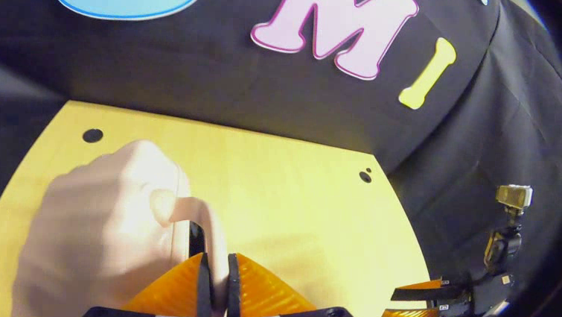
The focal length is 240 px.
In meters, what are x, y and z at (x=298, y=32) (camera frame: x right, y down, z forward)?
(0.051, -0.291, 0.438)

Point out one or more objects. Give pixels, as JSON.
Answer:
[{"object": "pink handle", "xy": [208, 231]}]

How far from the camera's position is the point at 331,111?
671 millimetres

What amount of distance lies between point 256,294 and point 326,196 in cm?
61.0

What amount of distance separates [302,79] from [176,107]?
1.092 feet

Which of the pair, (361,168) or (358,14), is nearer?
(358,14)

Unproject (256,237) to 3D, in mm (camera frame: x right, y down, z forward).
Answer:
(-46, 190, 488)

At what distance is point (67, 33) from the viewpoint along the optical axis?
282 mm

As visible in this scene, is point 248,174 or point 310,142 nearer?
point 248,174

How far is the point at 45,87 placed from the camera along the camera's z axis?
1.242 feet

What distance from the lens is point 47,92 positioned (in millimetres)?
398

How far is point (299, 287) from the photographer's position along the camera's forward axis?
43.8 centimetres

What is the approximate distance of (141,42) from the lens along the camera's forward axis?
1.241ft

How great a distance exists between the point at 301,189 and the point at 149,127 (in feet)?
1.496

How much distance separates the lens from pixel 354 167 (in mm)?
862

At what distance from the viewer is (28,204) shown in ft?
0.868

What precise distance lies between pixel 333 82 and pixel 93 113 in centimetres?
65.4
